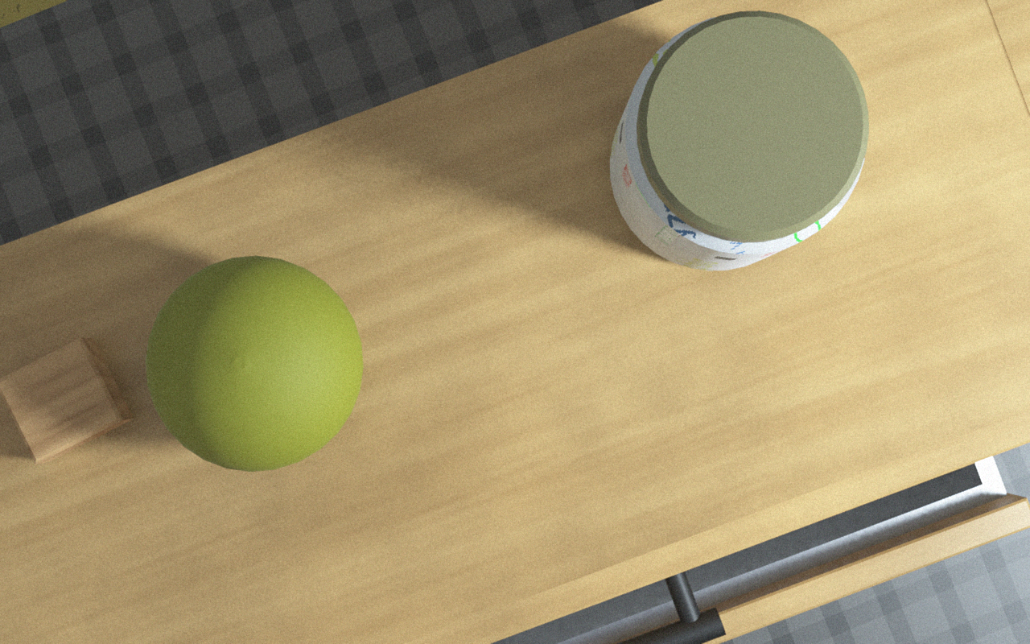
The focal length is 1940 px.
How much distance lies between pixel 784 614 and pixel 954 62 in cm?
26.5

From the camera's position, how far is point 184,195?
0.635 m

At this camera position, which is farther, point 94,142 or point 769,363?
point 94,142

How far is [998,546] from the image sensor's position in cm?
94.9

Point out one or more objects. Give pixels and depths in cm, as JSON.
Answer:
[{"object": "jar", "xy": [739, 141], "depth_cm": 52.2}, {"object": "ball", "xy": [254, 363], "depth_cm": 56.7}]

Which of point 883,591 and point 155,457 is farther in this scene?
point 883,591

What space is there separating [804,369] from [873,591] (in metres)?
0.346

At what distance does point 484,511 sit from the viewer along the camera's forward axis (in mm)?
632

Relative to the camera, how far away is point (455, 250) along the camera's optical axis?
0.634 m

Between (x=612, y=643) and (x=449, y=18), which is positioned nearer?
(x=612, y=643)

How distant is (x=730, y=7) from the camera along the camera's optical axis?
25.06 inches

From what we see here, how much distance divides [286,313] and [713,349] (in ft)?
0.479

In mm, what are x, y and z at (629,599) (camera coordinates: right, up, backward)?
(52, -125, -877)

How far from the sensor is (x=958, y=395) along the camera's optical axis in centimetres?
63.3

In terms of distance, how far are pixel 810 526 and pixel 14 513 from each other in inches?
15.72

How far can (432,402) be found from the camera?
0.633 m

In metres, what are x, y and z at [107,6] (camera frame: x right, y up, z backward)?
(-0.201, 0.155, -0.956)

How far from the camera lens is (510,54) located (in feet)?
3.135
